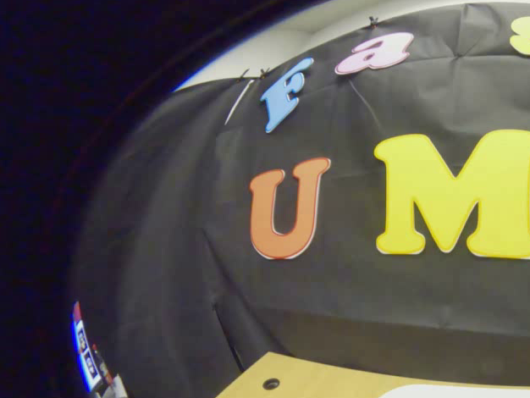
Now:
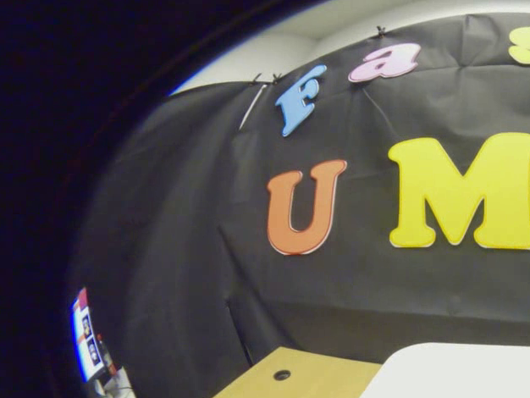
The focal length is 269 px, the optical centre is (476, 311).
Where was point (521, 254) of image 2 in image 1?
[518, 263]
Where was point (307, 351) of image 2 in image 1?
[297, 357]
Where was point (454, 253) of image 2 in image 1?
[445, 261]
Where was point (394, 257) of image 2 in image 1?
[382, 264]
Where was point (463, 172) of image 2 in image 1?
[456, 172]
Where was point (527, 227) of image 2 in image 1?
[525, 234]
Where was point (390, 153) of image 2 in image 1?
[377, 151]
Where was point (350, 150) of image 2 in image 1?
[335, 147]
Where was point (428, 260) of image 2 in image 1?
[418, 268]
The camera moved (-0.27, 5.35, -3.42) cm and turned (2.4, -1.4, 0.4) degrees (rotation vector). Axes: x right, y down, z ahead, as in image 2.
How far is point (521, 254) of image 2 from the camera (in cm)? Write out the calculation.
In image 1: (518, 263)
Lens distortion: too large to triangulate
Depth by eye: about 57.1 cm
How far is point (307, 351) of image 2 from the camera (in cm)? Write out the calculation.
In image 1: (297, 357)
Lens distortion: too large to triangulate
Depth by eye: about 76.1 cm
